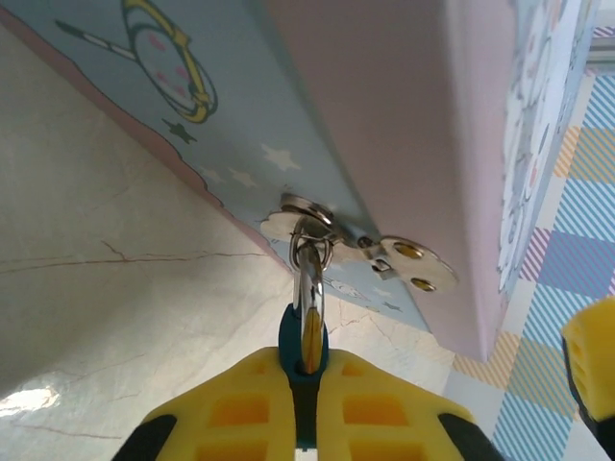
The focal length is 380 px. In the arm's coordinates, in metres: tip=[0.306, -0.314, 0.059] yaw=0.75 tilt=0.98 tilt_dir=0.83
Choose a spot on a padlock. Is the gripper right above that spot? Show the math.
Padlock: pixel (306, 365)
Where the gripper would land: (192, 321)
Gap right in the picture: about -0.007 m, after correcting for the viewing angle (in raw pixels, the point is right of the landing spot)
Gap up in the picture: about 0.011 m, after correcting for the viewing angle (in raw pixels, the point is below the landing spot)
Picture right, in the arm's axes = (cos(yaw), sin(yaw)) = (cos(0.75), sin(0.75)) = (0.732, 0.682)
Picture up, in the arm's axes = (-sin(yaw), cos(yaw)) = (-0.682, 0.732)
Move = gap right * picture right + gap up * picture up = -0.007 * (0.732, 0.682) + 0.011 * (-0.682, 0.732) = (-0.013, 0.003) m
Goal = tip + move = (0.306, -0.314) + (-0.013, 0.003) = (0.293, -0.311) m
Distance to move = sqrt((-0.013)^2 + 0.003^2) = 0.013 m
Lined up (within 0.02 m)? 0.013 < 0.02, so yes
